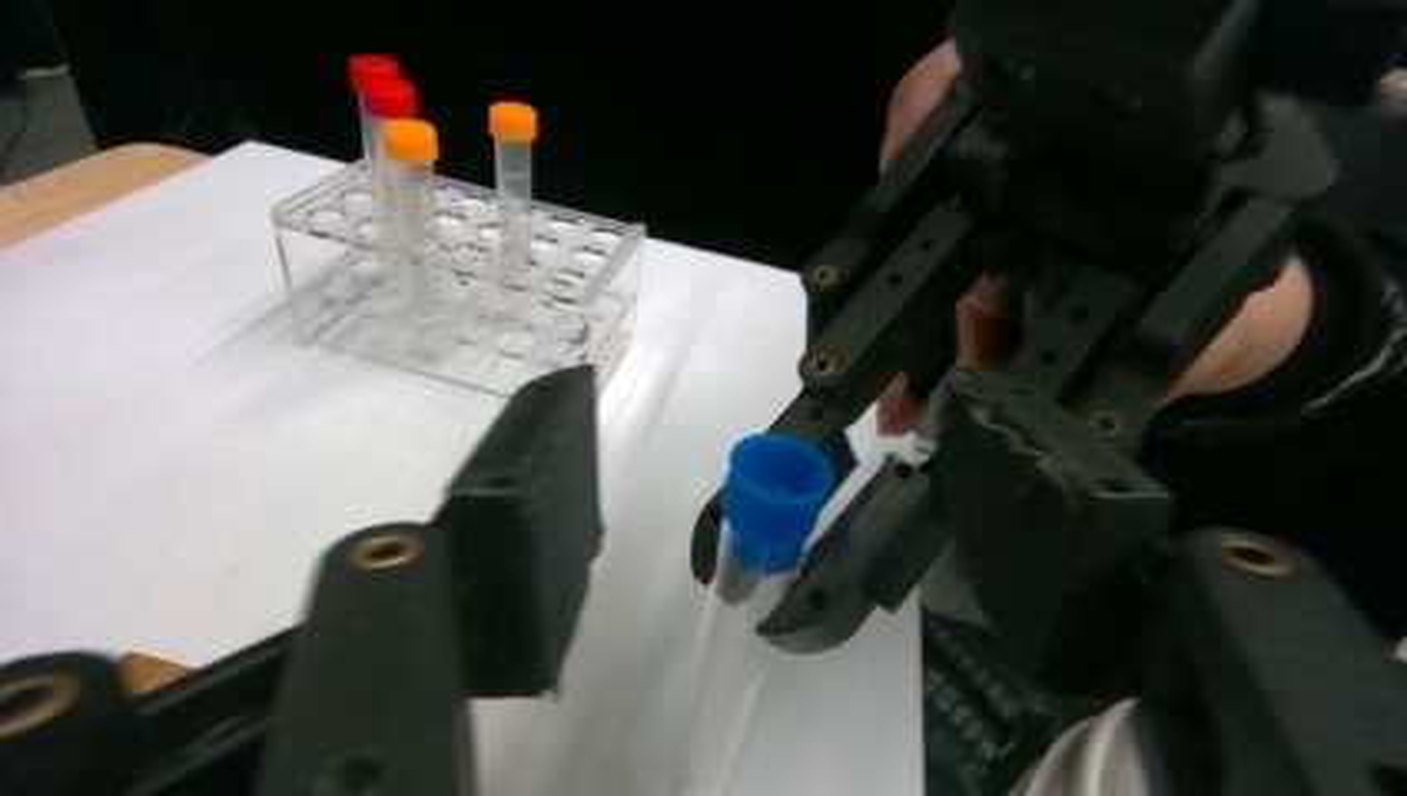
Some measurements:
Q1. To switch this shot from landscape to portrait, suppose you rotate it a quarter turn to the left, counterclockwise. Would the blue cap at <778, 485> then sit above or below the red cap at <389, 91>?
A1. above

Q2. If the red cap at <389, 91> and the blue cap at <778, 485> are sorted by x with reverse=True, which ends up last, the blue cap at <778, 485> or the red cap at <389, 91>?
A2. the red cap

Q3. Taking image rows numbered from the bottom, is the row of the blue cap at <778, 485> minus the row of the red cap at <389, 91> positive or negative?
A3. negative

Q4. If the camera moved only as far as the blue cap at <778, 485> is away, would it still fall short of the red cap at <389, 91>?
A4. yes

